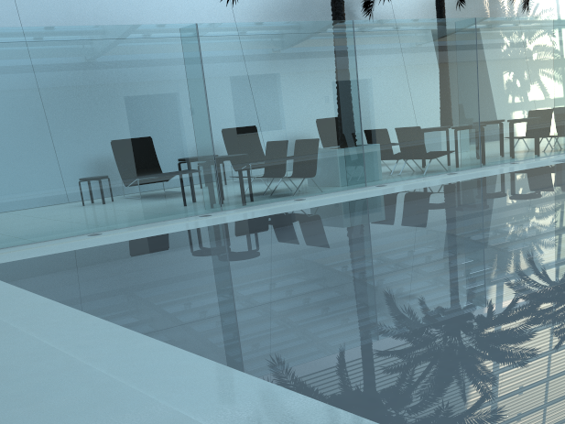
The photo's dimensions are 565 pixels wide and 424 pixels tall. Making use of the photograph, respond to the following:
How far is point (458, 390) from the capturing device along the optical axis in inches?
145

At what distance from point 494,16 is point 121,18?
11783 millimetres

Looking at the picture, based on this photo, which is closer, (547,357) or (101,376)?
(547,357)

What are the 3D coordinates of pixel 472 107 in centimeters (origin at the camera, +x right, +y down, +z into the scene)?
(352, -190, 1528)

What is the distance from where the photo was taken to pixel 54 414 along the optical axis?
3.87 metres

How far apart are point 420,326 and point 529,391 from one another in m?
1.37

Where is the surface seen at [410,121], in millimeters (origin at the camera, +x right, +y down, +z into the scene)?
(2255, -1555, 14462)

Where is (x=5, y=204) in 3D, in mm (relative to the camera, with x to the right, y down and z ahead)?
(-3551, -59, 10699)

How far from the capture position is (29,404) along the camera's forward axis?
13.4 feet

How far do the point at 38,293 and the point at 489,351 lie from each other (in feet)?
15.2

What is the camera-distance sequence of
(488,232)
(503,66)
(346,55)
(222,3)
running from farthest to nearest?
(222,3) → (503,66) → (346,55) → (488,232)

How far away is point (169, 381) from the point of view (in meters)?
4.28

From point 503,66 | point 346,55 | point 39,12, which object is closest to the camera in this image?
point 346,55

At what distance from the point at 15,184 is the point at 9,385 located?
6734 mm

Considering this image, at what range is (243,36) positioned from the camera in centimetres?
1257

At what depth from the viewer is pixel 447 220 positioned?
9367mm

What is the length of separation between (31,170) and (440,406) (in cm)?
848

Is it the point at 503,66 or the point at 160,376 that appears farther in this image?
the point at 503,66

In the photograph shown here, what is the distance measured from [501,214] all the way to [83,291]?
191 inches

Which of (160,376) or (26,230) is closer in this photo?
(160,376)

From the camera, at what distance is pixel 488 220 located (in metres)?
9.03

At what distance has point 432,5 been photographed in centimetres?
2377

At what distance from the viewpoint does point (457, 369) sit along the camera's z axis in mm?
3996
